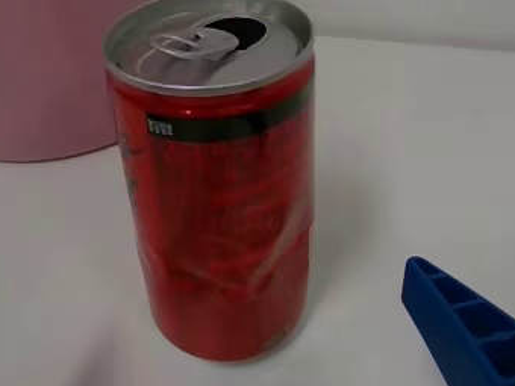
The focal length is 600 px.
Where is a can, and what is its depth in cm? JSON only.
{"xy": [212, 185], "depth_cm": 14.2}
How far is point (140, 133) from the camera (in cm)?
14.1
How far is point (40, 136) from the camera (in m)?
0.274
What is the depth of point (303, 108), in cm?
14.3
